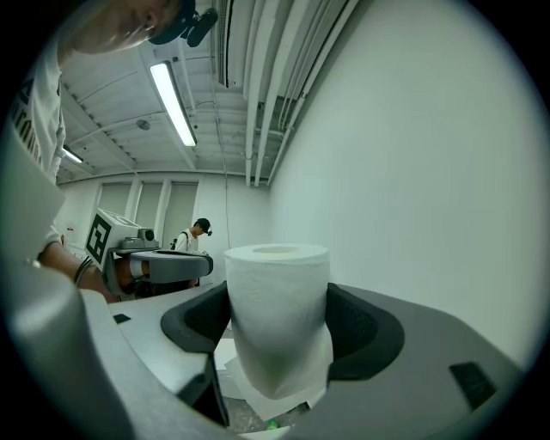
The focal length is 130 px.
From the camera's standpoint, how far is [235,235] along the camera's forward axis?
253.4 centimetres

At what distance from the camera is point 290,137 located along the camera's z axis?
57.10 inches

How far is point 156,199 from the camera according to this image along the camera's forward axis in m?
2.48

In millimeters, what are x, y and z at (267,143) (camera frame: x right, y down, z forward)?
(-126, -1275, 1960)

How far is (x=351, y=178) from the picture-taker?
511 mm

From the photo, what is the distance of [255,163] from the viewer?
2.40 meters

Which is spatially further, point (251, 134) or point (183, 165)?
point (183, 165)

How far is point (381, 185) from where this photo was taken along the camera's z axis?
14.22 inches

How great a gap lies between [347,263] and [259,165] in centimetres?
195.4

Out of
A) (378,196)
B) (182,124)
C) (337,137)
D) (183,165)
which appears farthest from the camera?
(183,165)

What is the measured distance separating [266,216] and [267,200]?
35.4 cm

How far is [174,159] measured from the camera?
7.543 ft

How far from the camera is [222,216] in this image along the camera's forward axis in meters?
2.56

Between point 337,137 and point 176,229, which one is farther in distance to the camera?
point 176,229

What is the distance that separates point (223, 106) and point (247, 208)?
73.82 inches

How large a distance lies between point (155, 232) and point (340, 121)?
342.7 cm

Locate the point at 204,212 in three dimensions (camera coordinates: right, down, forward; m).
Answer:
(-1.459, -0.165, 2.486)
